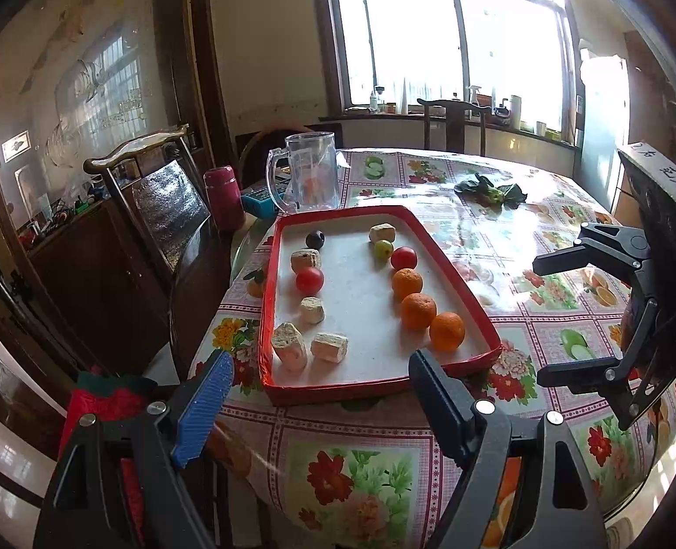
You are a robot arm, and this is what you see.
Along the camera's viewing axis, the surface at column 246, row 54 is 1.314 m out.
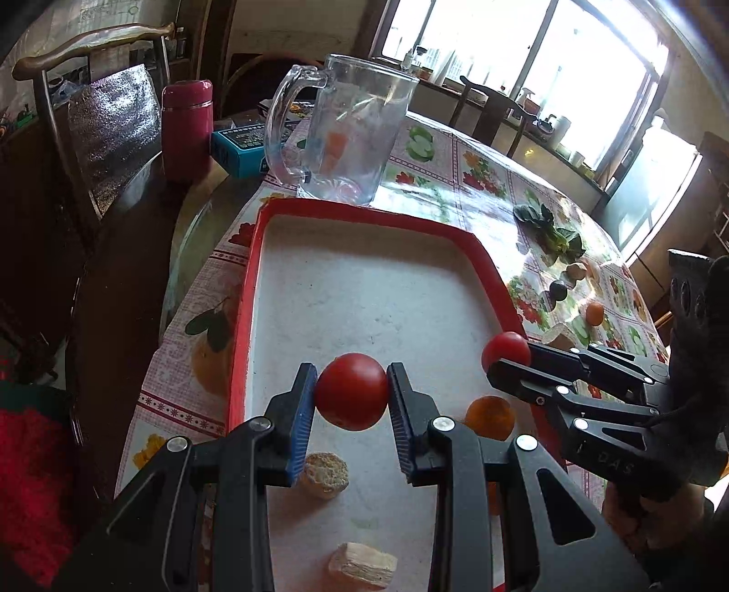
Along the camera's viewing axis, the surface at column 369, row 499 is 0.124 m out.
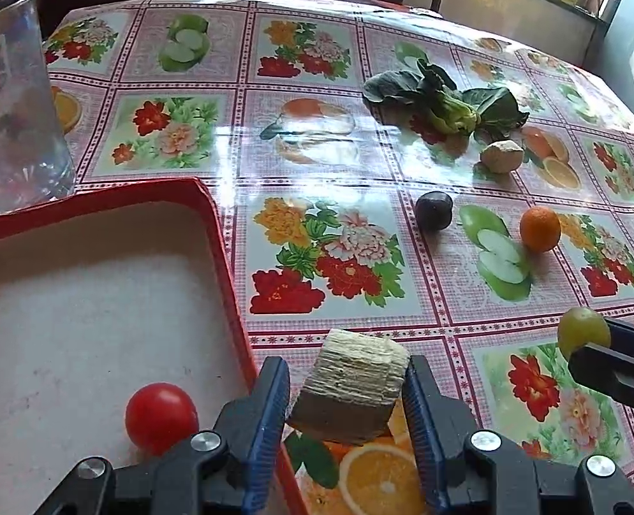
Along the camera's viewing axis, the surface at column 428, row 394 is 0.094 m out.
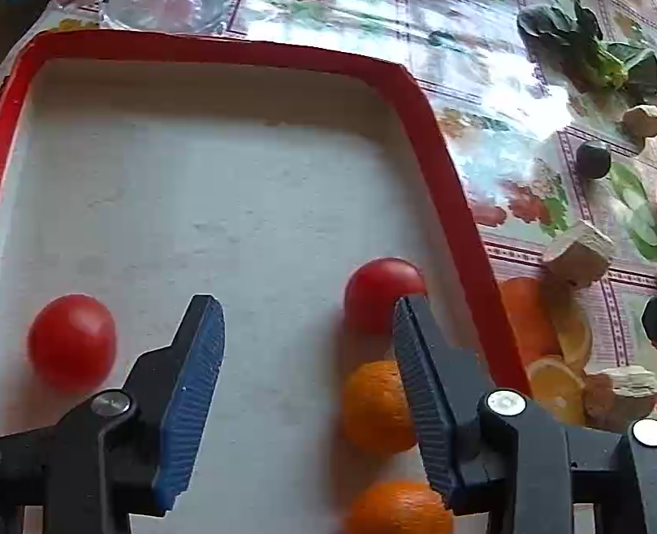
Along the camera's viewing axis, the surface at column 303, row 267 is 0.213 m out.
